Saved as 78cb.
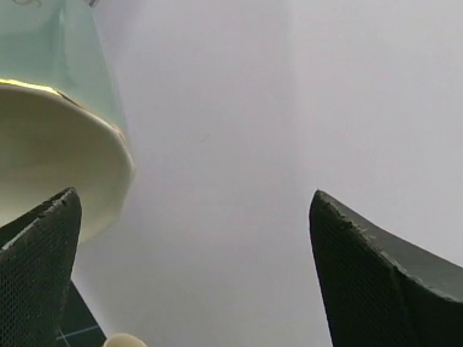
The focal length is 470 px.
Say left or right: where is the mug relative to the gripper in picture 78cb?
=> left
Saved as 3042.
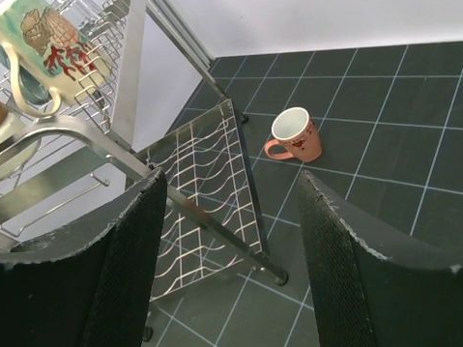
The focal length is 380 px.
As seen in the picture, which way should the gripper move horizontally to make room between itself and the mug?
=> right
